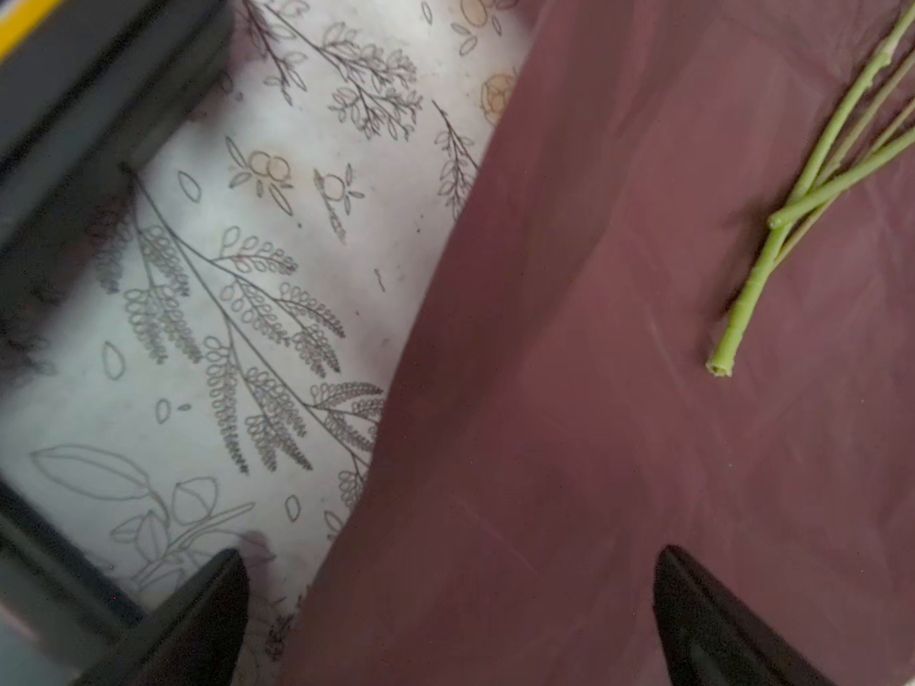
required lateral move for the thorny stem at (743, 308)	right
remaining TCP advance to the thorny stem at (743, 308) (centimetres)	8.0
